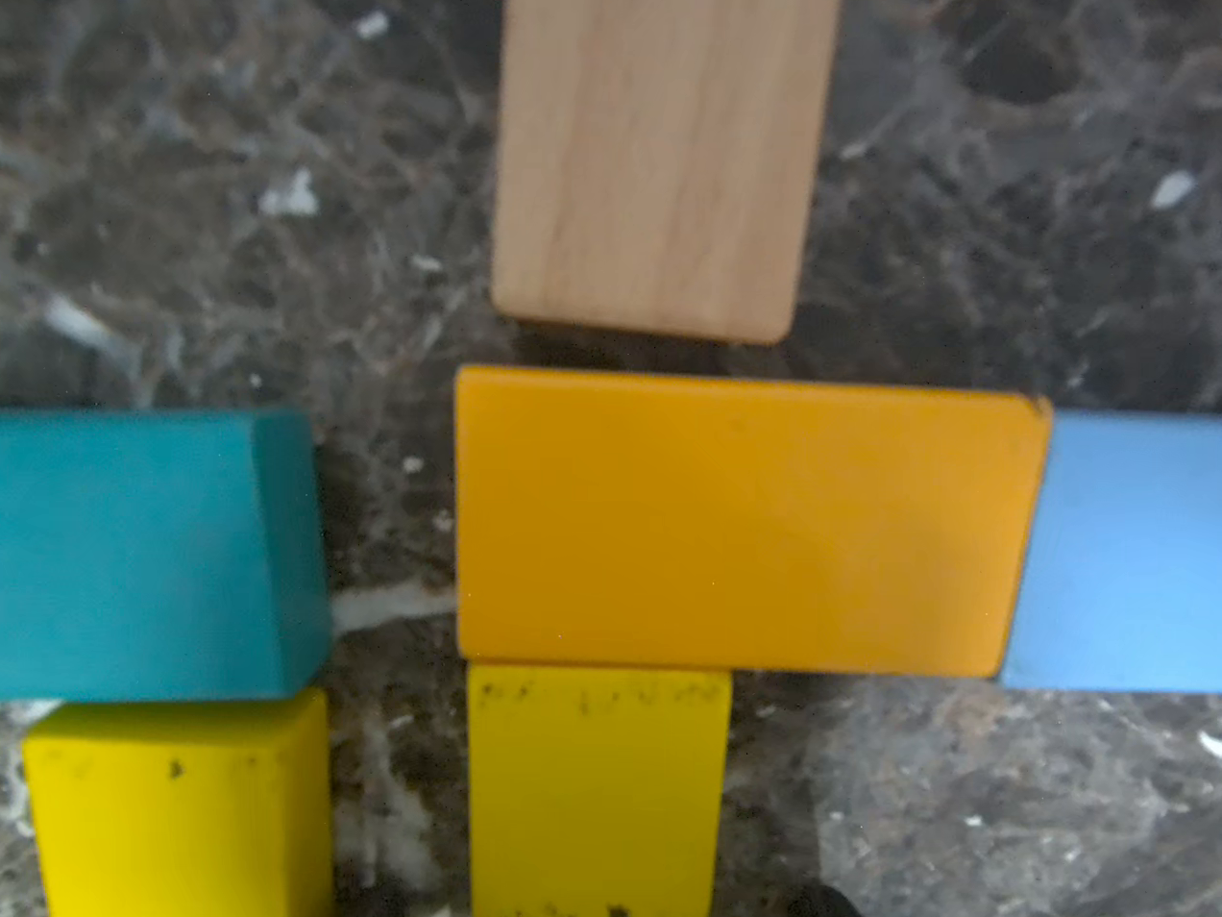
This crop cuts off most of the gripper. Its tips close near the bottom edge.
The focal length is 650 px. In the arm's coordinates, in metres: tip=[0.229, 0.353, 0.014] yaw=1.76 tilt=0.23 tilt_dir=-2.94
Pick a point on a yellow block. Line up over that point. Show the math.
Yellow block: at (598, 795)
Going straight down, the gripper lands at: (597, 910)
Error right in the picture: about 0.000 m
Error up in the picture: about 0.026 m
Picture right, in the arm's axes = (cos(yaw), sin(yaw)) = (cos(1.76), sin(1.76)) = (-0.188, 0.982)
Picture up, in the arm's axes = (-sin(yaw), cos(yaw)) = (-0.982, -0.188)
Move = error right * picture right + error up * picture up = 0.000 * (-0.188, 0.982) + 0.026 * (-0.982, -0.188) = (-0.026, -0.005) m
Goal = tip + move = (0.229, 0.353) + (-0.026, -0.005) = (0.203, 0.348) m
Distance to move = sqrt((-0.026)^2 + (-0.005)^2) = 0.026 m
Lined up to begin with (within 0.02 m)? 0.026 >= 0.02, so no
